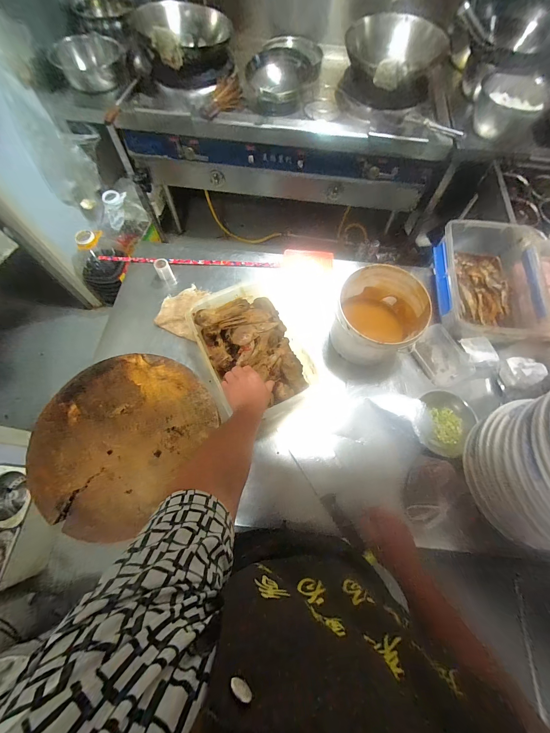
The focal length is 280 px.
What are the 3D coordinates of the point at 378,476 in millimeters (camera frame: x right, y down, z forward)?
(247, 262, 663)

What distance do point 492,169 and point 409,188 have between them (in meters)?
0.348

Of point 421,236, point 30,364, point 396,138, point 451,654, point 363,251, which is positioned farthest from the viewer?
point 363,251

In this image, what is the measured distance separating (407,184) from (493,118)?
35.5 cm

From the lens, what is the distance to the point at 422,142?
1.145m

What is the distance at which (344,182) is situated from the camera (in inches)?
55.29

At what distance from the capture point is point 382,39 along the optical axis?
3.885 feet

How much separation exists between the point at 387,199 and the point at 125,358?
5.113 feet

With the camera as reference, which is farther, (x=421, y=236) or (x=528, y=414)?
(x=421, y=236)

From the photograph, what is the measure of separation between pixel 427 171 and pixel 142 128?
129.2 cm

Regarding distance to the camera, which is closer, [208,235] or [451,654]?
[451,654]

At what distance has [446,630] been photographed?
395mm

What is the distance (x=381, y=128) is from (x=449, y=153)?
1.014 ft

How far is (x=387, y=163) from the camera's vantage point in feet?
3.986

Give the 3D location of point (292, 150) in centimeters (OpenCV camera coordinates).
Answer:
(7.9, -96.4, 124.1)

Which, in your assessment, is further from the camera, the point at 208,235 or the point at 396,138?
the point at 208,235

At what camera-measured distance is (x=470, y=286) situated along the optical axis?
32.71 inches

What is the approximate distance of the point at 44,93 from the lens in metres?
1.116

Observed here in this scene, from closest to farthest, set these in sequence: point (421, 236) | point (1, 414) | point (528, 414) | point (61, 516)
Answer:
1. point (528, 414)
2. point (61, 516)
3. point (1, 414)
4. point (421, 236)

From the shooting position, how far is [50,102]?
115.1 centimetres

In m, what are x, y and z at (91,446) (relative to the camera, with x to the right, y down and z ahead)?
(-0.408, 0.178, 0.618)

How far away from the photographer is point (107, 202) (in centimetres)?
139.5

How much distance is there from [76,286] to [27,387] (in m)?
0.574
